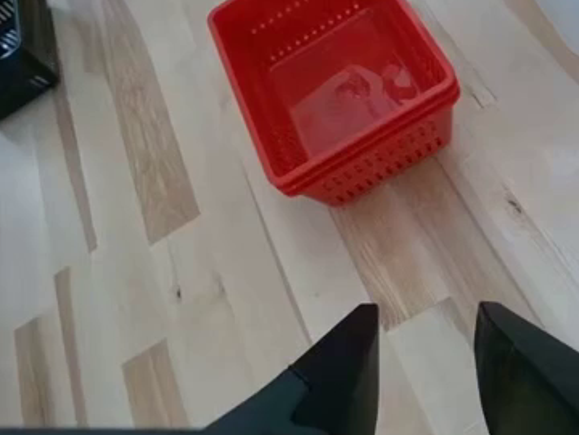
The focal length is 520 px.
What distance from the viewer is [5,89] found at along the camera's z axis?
21.21 inches

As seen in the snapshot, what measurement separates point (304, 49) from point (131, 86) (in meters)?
0.18

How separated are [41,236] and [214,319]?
0.20 m

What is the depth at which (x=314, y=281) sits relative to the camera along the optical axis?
33.5cm

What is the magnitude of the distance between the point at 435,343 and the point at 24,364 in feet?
1.03

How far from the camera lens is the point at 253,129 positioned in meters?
0.30

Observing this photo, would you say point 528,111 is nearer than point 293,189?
No

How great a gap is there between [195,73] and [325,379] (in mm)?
430

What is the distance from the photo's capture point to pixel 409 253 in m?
0.31

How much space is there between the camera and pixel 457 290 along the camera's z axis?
28.9 cm

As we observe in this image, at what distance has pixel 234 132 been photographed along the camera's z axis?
419 mm

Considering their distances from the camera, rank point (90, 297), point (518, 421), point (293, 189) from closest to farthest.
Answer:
point (518, 421)
point (293, 189)
point (90, 297)

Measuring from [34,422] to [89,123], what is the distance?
0.25m

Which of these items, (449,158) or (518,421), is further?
(449,158)

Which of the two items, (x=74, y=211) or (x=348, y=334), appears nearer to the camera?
(x=348, y=334)

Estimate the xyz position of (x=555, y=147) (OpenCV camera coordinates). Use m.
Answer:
(0.159, -0.042, 0.293)

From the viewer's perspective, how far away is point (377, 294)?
311 mm

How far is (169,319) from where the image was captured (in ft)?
1.24

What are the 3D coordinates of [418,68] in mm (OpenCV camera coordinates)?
(80, -92, 316)

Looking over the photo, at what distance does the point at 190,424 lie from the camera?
1.106 ft

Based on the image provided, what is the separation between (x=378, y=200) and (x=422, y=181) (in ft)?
0.10

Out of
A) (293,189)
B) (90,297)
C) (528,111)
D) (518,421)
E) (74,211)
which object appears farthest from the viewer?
(74,211)

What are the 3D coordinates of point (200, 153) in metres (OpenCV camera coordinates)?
(-0.067, -0.049, 0.426)
